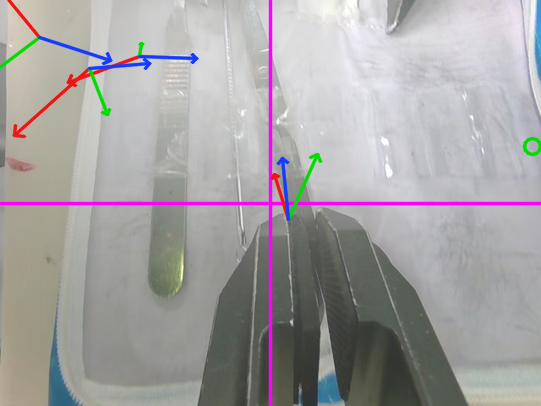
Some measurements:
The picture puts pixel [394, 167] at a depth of 11.9 cm.
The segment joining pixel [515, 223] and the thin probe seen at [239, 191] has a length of 10.0 cm.
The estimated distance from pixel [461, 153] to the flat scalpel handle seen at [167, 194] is 10.7 cm.
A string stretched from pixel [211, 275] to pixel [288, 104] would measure 6.5 cm.
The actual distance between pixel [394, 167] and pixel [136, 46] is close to 10.4 cm.
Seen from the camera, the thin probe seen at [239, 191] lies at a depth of 11.3 cm.
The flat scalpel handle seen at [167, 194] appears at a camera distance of 11.2 cm.
